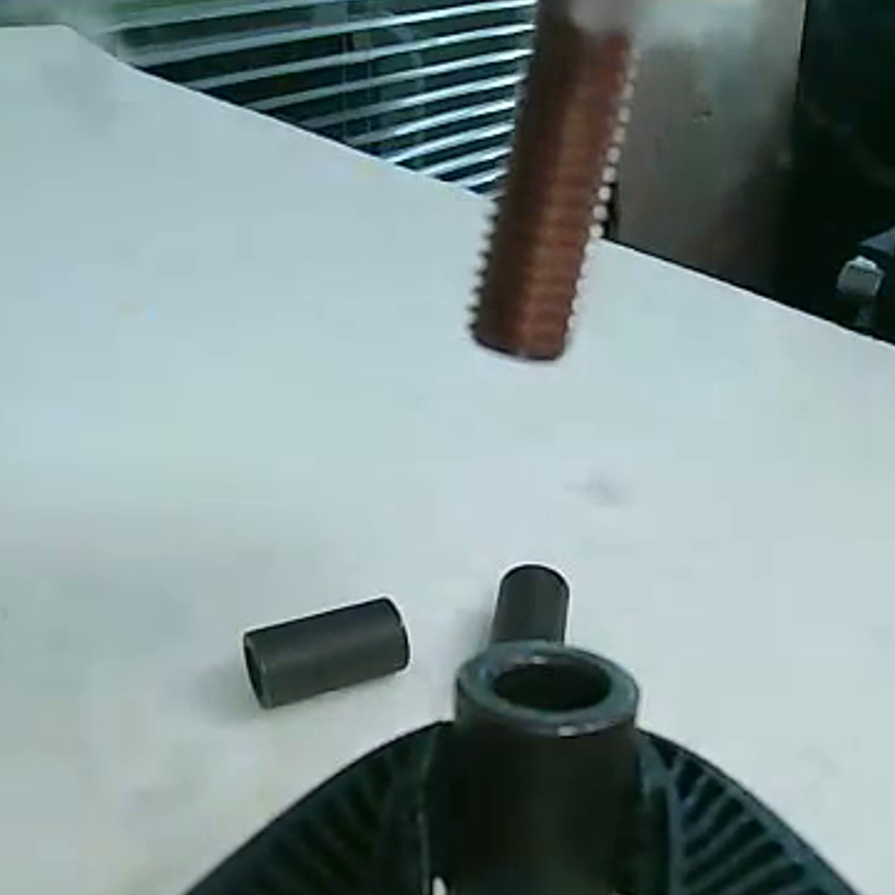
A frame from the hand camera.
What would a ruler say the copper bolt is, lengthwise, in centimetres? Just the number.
2.5
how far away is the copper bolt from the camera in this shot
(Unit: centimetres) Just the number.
8.5
